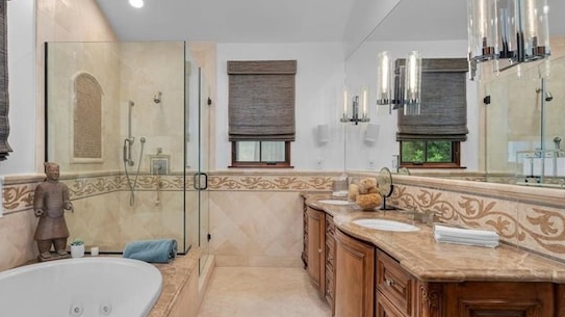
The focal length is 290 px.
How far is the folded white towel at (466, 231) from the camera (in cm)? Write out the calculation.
Edges: (434, 230), (497, 234)
Physical size ≈ 28.0 cm
Size in the image = √((497 - 434)² + (234 - 230)²) = 63 px
Distance = focal length × physical size / size in the image = 290 × 28.0 / 63 = 128.9 cm
